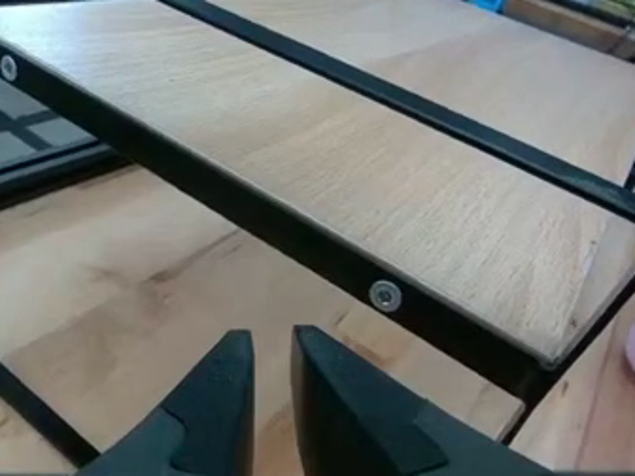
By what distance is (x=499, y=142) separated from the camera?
0.119 metres

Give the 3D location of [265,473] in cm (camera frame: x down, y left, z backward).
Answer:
(10.2, 2.3, -26.2)

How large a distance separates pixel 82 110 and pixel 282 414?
0.604ft

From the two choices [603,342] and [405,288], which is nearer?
[405,288]

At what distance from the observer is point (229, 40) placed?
232 millimetres

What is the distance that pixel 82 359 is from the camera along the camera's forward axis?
0.273 meters

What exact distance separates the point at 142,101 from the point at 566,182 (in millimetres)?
108

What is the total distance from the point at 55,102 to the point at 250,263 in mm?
226

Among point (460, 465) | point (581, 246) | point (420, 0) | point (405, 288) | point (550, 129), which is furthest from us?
point (420, 0)

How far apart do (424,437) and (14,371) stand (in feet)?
0.784

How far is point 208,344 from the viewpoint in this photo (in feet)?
1.023

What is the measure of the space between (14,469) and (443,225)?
182 mm

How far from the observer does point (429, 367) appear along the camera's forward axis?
36.2 centimetres

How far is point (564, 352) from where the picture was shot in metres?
0.131

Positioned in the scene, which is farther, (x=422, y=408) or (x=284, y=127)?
(x=284, y=127)

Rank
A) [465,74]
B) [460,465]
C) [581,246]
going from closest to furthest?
[460,465]
[581,246]
[465,74]

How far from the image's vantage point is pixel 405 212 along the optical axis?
0.161 meters

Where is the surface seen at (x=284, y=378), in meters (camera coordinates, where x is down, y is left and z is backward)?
(0.072, 0.018, -0.312)

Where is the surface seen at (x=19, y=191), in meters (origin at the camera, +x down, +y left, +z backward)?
(-0.029, 0.182, -0.351)

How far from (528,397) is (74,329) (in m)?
0.224

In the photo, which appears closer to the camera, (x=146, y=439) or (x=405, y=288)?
(x=146, y=439)

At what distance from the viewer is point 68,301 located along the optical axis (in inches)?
11.83

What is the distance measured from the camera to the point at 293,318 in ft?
1.163
